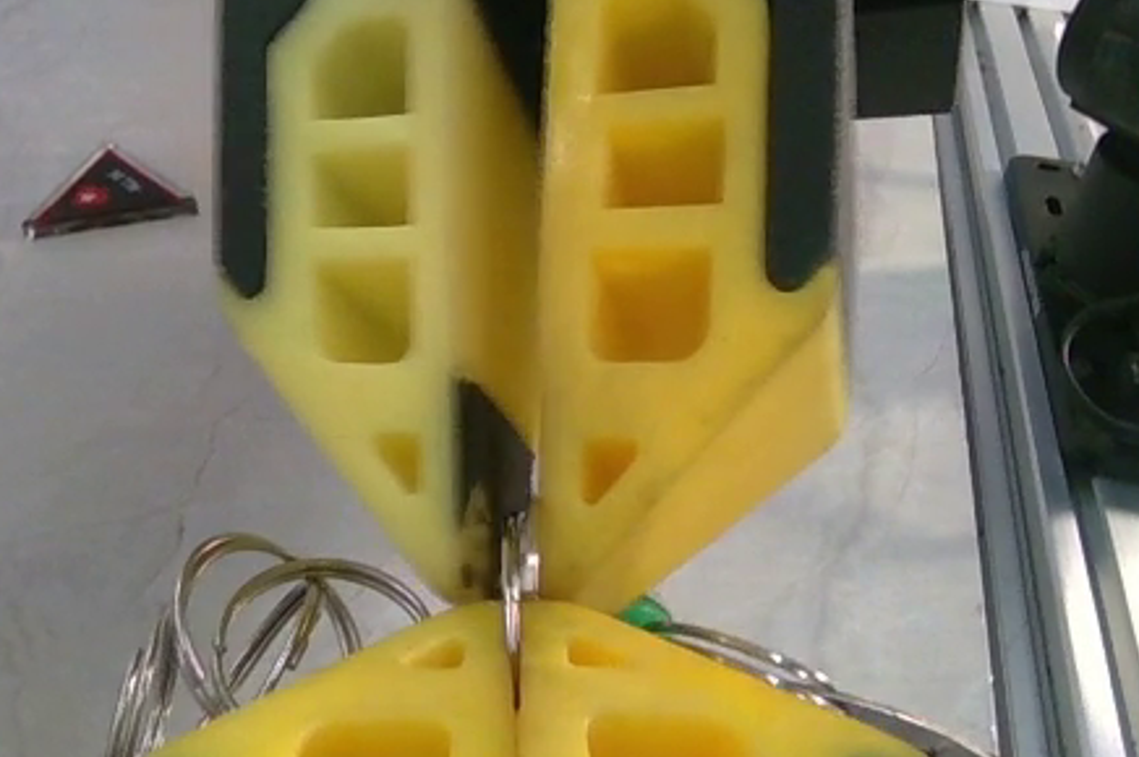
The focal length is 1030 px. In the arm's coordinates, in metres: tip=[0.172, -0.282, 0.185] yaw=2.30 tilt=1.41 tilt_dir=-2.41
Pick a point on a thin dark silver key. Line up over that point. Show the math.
Thin dark silver key: pixel (492, 463)
Spot straight below the gripper: (519, 662)
Gap right in the picture ≈ -0.004 m
Gap up in the picture ≈ 0.013 m
Picture right, in the arm's axes = (cos(yaw), sin(yaw)) = (cos(2.30), sin(2.30)) = (-0.666, 0.746)
Picture up, in the arm's axes = (-sin(yaw), cos(yaw)) = (-0.746, -0.666)
Move = gap right × picture right + gap up × picture up = -0.004 × (-0.666, 0.746) + 0.013 × (-0.746, -0.666) = (-0.007, -0.012) m
Goal = tip + move = (0.172, -0.282) + (-0.007, -0.012) = (0.165, -0.294) m
Length of the move = √((-0.007)² + (-0.012)²) = 0.014 m
Already lined up (within 0.02 m)? 0.014 < 0.02, so yes
